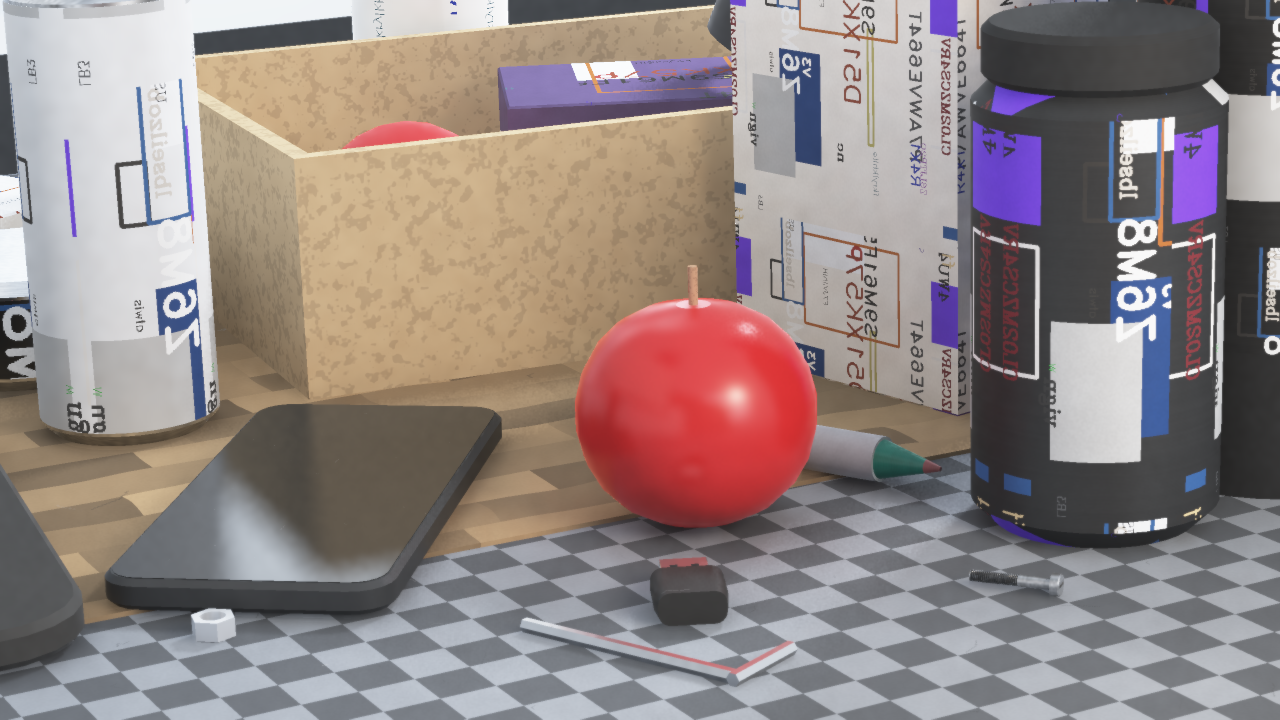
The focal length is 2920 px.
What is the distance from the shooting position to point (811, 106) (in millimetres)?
874

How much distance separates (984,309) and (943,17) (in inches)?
4.66

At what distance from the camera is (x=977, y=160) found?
2.411ft

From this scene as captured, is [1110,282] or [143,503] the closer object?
[1110,282]

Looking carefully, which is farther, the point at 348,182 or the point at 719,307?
the point at 348,182

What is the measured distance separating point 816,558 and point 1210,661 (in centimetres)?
11.6

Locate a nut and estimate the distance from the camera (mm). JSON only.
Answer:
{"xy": [213, 625], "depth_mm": 696}

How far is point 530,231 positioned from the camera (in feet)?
2.973

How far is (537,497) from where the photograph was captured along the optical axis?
79.2 cm

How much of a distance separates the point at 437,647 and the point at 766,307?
250mm

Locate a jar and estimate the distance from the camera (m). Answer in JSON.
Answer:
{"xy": [1097, 272], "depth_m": 0.717}

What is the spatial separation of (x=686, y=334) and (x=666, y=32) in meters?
0.399

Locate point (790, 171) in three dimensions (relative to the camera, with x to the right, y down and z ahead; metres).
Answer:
(0.046, -0.057, 0.887)

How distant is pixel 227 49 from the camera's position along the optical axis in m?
5.401

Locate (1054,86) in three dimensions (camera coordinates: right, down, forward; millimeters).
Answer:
(101, -67, 711)

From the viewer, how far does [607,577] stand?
28.86 inches

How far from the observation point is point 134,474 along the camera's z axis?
82.3 cm

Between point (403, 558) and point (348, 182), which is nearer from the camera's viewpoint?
point (403, 558)

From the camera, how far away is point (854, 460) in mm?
793
